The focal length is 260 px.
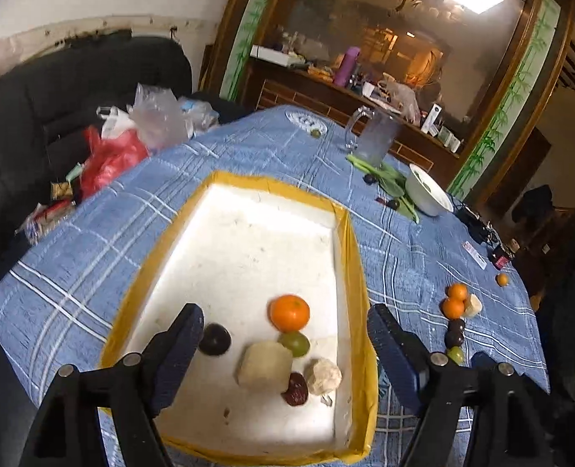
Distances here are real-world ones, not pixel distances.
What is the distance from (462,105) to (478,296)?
119.4 centimetres

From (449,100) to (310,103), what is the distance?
2.541 ft

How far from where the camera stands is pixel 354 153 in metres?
0.585

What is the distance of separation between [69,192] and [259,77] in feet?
3.485

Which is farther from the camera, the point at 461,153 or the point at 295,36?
the point at 295,36

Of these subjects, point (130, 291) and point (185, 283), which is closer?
point (130, 291)

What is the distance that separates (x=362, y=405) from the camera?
153mm

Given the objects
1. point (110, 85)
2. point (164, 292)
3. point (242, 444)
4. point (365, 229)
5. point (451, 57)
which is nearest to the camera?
point (242, 444)

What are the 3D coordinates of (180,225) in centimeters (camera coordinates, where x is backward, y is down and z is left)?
(-24.5, -0.8, 10.9)

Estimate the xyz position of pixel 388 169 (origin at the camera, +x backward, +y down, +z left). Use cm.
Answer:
(-58.9, -16.0, -25.3)

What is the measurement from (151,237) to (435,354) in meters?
0.256

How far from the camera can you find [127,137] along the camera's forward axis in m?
0.571

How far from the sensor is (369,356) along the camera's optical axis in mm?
180

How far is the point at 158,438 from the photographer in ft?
0.140

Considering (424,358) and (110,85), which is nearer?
(424,358)

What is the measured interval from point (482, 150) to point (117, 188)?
1.604 m

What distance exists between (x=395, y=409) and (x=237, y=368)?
160 millimetres

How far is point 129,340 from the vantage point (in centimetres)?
15.5

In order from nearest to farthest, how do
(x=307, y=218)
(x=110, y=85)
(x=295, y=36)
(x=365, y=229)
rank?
(x=307, y=218) → (x=365, y=229) → (x=110, y=85) → (x=295, y=36)

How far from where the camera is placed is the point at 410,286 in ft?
1.082

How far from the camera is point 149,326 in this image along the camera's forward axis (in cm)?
17.5

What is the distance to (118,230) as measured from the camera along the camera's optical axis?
8.62 inches

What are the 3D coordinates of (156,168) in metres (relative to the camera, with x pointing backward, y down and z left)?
(-0.307, -0.089, 0.178)
